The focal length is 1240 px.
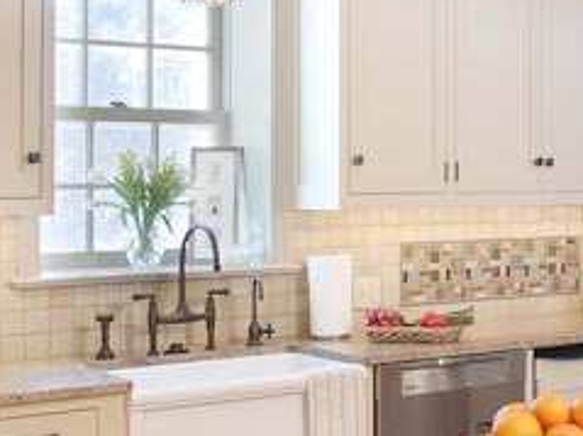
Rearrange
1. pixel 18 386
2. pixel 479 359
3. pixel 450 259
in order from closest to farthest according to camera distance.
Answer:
1. pixel 18 386
2. pixel 479 359
3. pixel 450 259

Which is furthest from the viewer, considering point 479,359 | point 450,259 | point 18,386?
point 450,259

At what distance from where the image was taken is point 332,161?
4159 mm

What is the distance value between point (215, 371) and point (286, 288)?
1.47 ft

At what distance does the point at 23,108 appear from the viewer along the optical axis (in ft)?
12.0

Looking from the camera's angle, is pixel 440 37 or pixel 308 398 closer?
pixel 308 398

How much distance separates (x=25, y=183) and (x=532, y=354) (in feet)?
5.60

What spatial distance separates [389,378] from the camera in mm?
3818

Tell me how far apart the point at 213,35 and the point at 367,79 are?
0.61 metres

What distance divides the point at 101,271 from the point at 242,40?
960mm

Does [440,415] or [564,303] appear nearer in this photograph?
[440,415]

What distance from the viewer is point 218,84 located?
14.7ft

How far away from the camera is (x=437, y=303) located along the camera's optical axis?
183 inches

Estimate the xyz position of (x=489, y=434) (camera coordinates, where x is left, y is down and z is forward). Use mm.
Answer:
(-349, 385, 2165)

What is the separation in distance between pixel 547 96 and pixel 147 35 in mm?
1485

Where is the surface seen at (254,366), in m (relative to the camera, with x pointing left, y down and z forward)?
(0.12, 0.49, 4.08)

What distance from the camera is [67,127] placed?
4.20 m

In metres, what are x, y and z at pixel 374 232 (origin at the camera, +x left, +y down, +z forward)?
(-0.30, 0.05, 4.53)

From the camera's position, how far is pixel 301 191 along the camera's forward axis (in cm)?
434

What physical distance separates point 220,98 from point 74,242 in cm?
73

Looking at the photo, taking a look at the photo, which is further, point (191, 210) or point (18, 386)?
point (191, 210)

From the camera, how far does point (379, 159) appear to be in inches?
166

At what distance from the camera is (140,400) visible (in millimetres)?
3435
